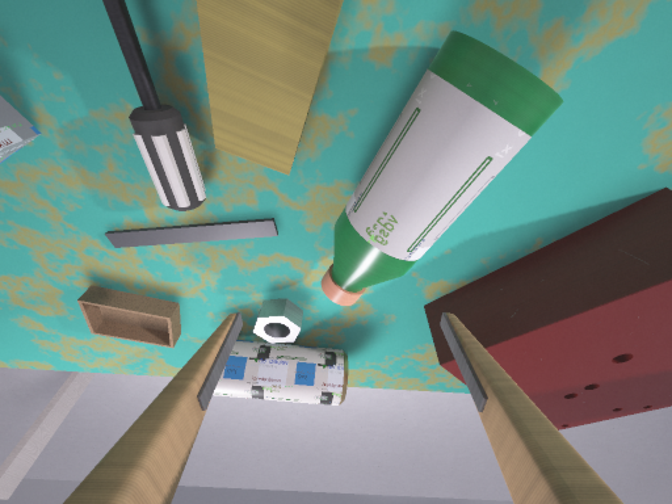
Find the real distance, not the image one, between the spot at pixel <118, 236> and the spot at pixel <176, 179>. ~3.8 inches.
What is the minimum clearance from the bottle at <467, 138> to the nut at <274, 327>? ~2.4 inches.
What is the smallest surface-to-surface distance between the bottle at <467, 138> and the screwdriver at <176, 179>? ~3.3 inches.
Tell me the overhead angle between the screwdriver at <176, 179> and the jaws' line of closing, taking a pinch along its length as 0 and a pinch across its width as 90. ~88°.
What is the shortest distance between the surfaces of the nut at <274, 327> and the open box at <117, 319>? ~2.9 inches.
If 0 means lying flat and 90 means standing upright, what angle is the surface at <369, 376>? ~0°.
